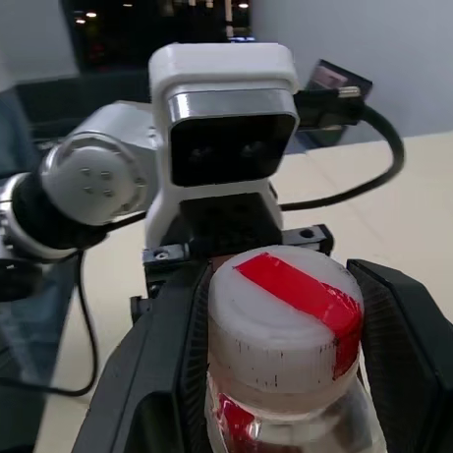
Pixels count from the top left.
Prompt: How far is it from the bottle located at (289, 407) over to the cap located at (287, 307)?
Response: Around 2.1cm

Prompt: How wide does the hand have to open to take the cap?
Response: Around 3.1cm

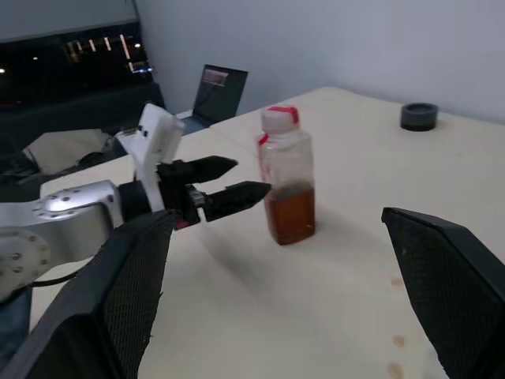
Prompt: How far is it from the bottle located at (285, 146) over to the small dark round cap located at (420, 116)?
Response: Around 41.2cm

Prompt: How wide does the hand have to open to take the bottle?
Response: Around 5.6cm

